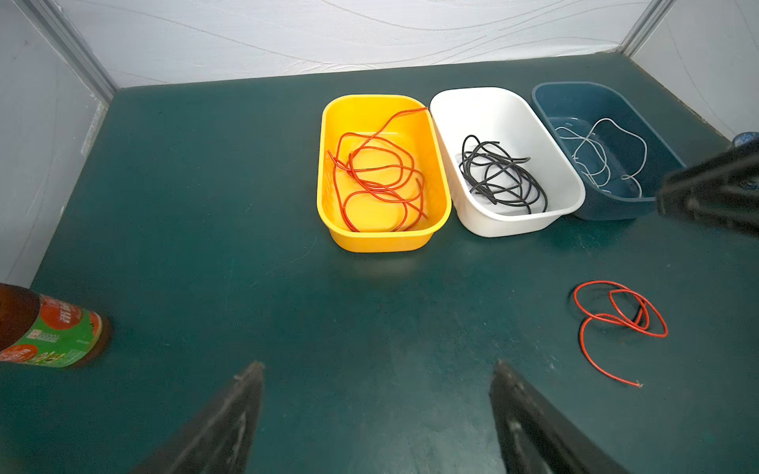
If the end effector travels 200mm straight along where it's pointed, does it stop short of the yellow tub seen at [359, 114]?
yes
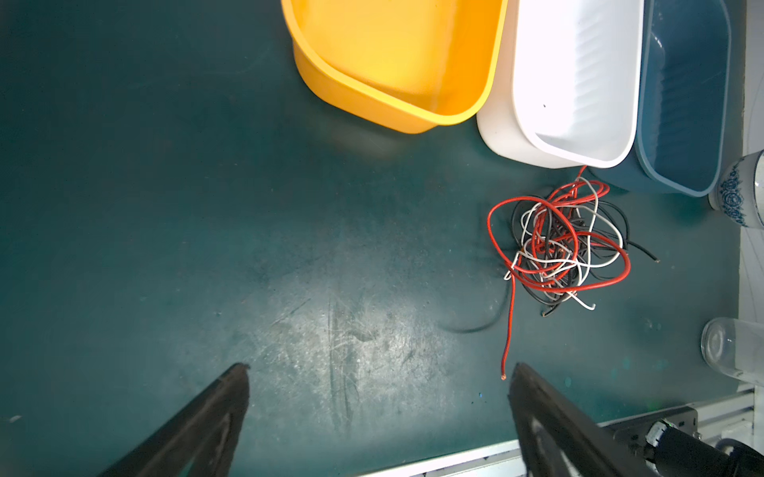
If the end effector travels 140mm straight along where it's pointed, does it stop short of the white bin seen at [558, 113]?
yes
